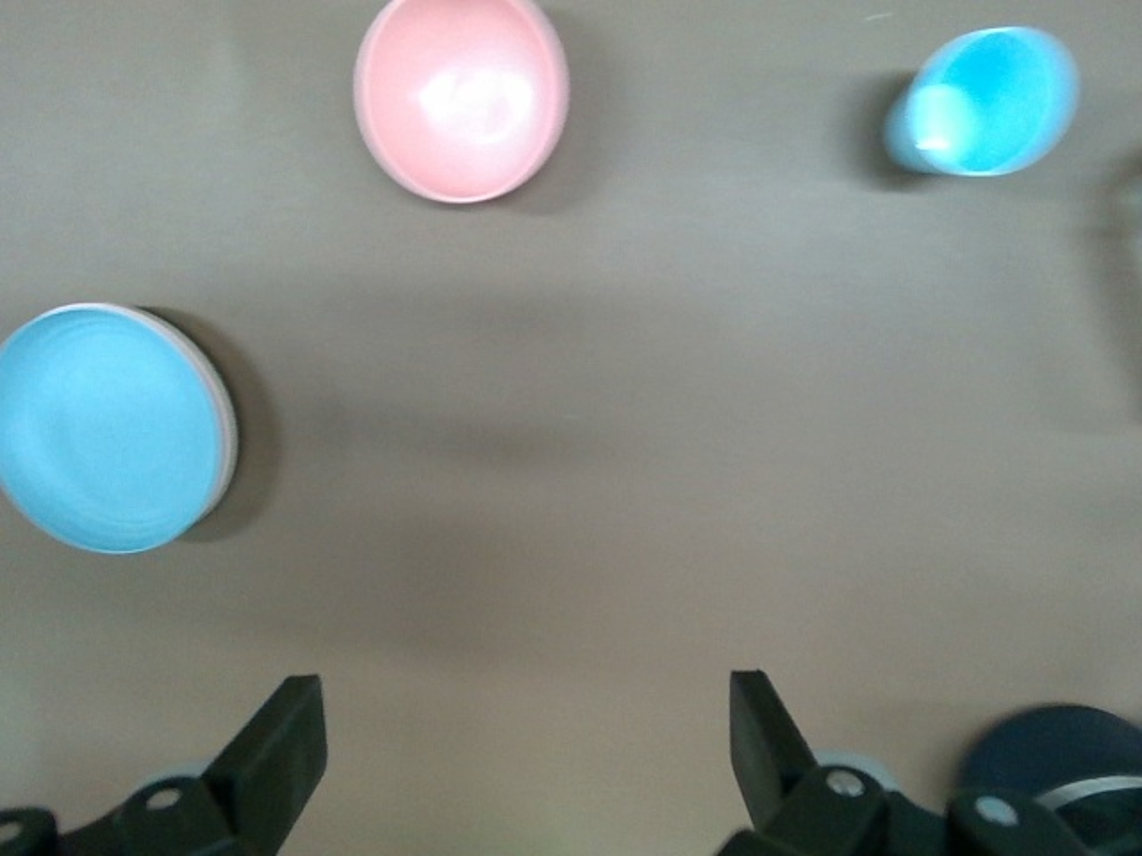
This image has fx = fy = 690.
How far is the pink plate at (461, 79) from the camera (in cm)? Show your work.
Actual span ≈ 14.2 cm
Edges: (355, 101), (566, 101)
Apparent span = 566 − 355 = 211 px
Distance = focal length × actual span / apparent span = 690 × 14.2 / 211 = 46.4 cm
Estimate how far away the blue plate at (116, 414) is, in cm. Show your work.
Actual span ≈ 20.5 cm
Edges: (118, 307), (118, 551)
Apparent span = 551 − 307 = 244 px
Distance = focal length × actual span / apparent span = 690 × 20.5 / 244 = 58.0 cm
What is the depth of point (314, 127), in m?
0.517
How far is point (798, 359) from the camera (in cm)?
51.1
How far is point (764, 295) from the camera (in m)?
0.504
